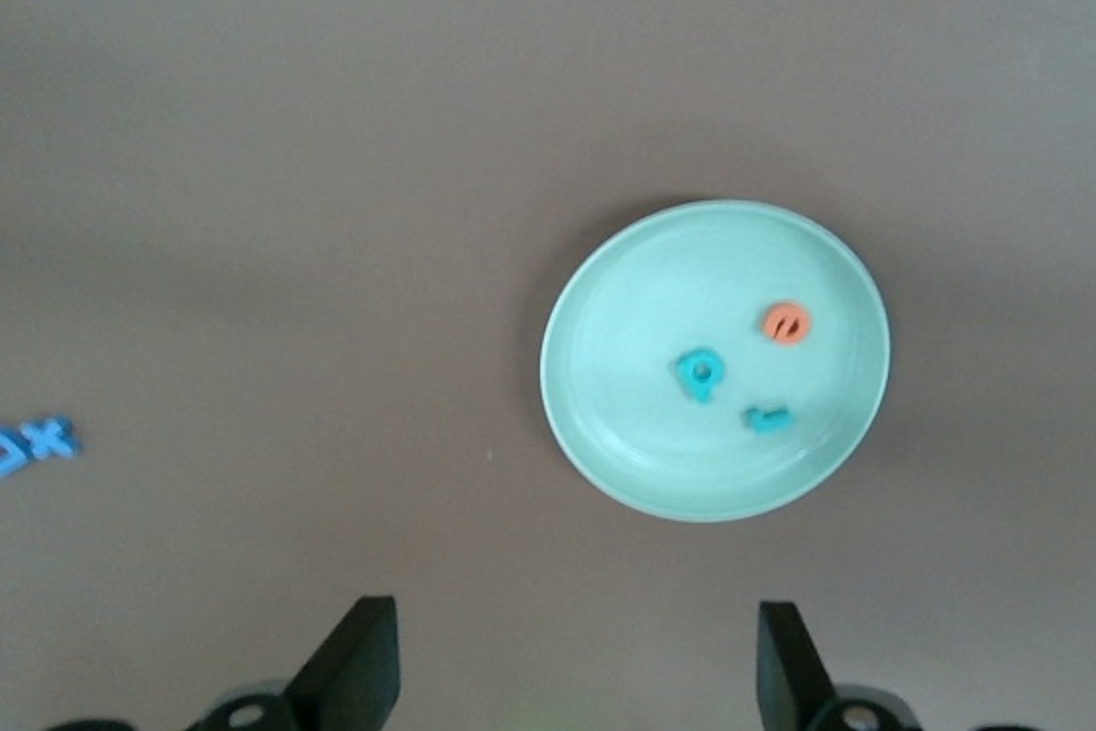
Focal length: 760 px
Q: Is the blue plate small enough across to fit a 0.09 metres opening?
A: nope
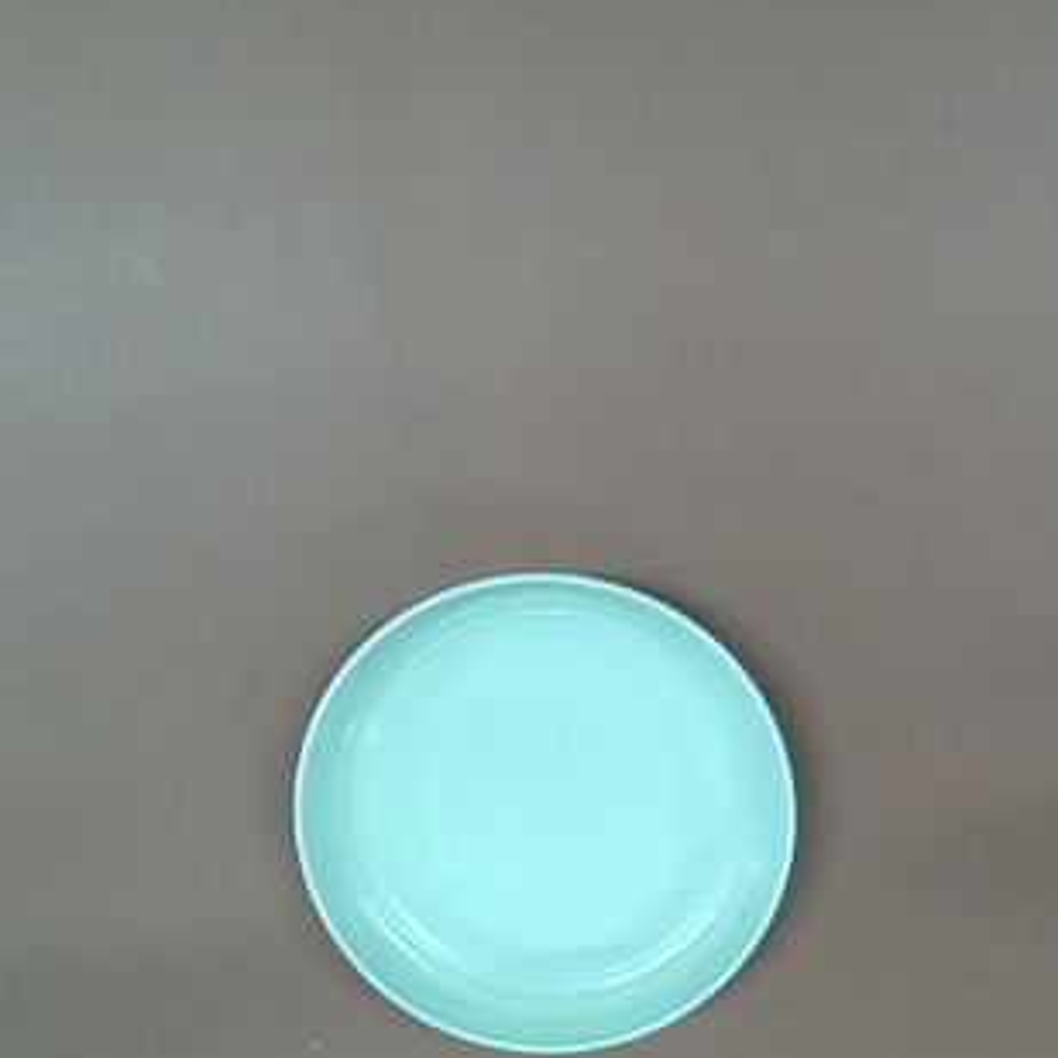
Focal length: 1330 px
Q: Is the pale green plate small enough across to fit a 0.1 metres opening?
A: nope
